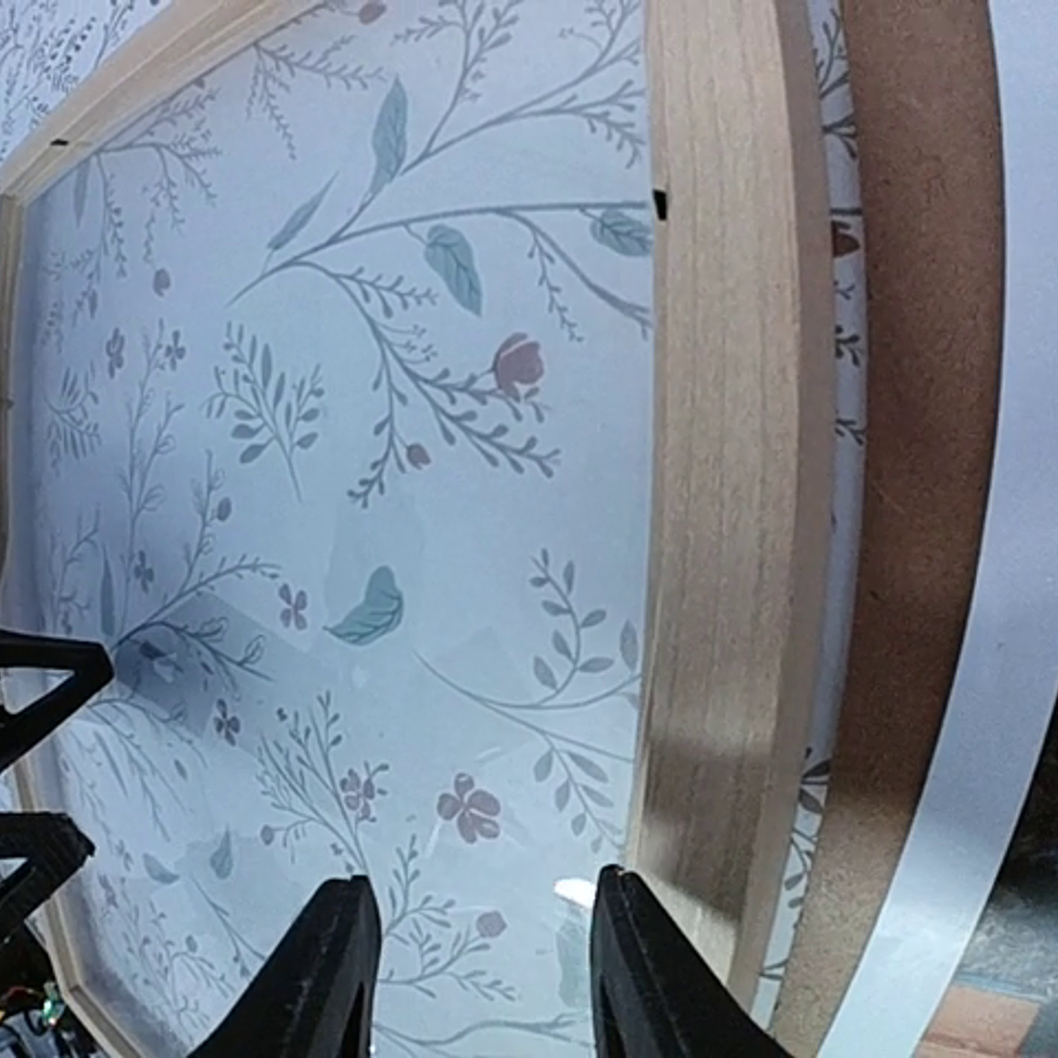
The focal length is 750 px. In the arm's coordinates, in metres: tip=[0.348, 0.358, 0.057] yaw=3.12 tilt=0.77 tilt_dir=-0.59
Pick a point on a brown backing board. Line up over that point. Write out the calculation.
Brown backing board: pixel (922, 56)
Going straight down, the gripper lands at: (640, 795)
Gap right in the picture ≈ 0.055 m
Gap up in the picture ≈ 0.123 m
Picture right, in the arm's axes = (cos(yaw), sin(yaw)) = (cos(3.12), sin(3.12)) = (-1.000, 0.022)
Picture up, in the arm's axes = (-sin(yaw), cos(yaw)) = (-0.022, -1.000)
Move = gap right · picture right + gap up · picture up = 0.055 · (-1.000, 0.022) + 0.123 · (-0.022, -1.000) = (-0.058, -0.122) m
Goal = tip + move = (0.348, 0.358) + (-0.058, -0.122) = (0.290, 0.236) m
Distance to move = √((-0.058)² + (-0.122)²) = 0.135 m
Lined up before the move (within 0.02 m)? 0.135 ≥ 0.02, so no
